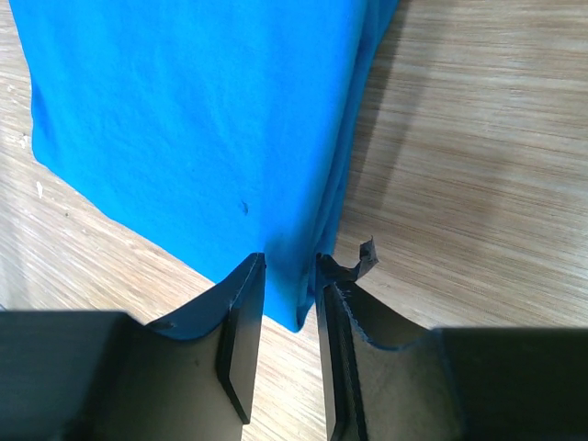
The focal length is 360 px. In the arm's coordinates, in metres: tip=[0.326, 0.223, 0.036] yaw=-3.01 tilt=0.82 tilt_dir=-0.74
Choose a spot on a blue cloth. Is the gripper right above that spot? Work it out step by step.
Blue cloth: pixel (197, 117)
Spot straight below the gripper: (288, 263)
Gap right in the image ≈ -0.045 m
Gap up in the image ≈ 0.058 m
Image right, in the arm's axes = (cos(yaw), sin(yaw)) = (cos(-3.01), sin(-3.01)) = (-0.991, -0.131)
Image up, in the arm's axes = (-sin(yaw), cos(yaw)) = (0.131, -0.991)
Move = gap right × image right + gap up × image up = -0.045 × (-0.991, -0.131) + 0.058 × (0.131, -0.991) = (0.052, -0.052) m
Target = tip + move = (0.326, 0.223) + (0.052, -0.052) = (0.378, 0.171) m
Distance to move = √(0.052² + (-0.052)²) = 0.074 m
Lined up (within 0.02 m)? 0.074 ≥ 0.02, so no
